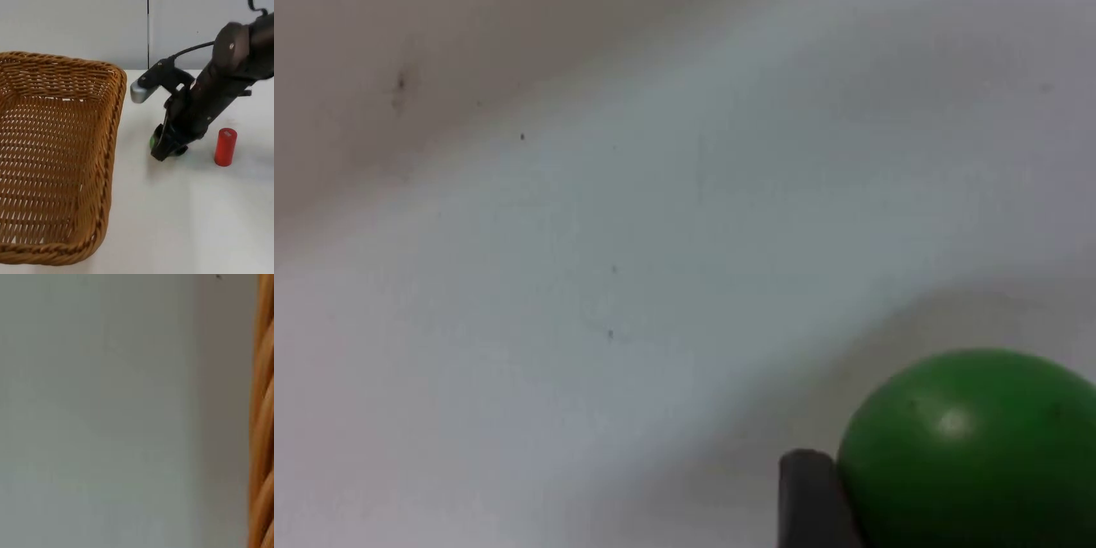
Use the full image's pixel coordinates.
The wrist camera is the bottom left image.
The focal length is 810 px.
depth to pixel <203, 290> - 288 millimeters
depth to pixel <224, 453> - 297 millimeters
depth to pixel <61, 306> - 266 millimeters
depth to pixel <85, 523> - 276 millimeters
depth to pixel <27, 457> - 266 millimeters
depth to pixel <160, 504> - 288 millimeters
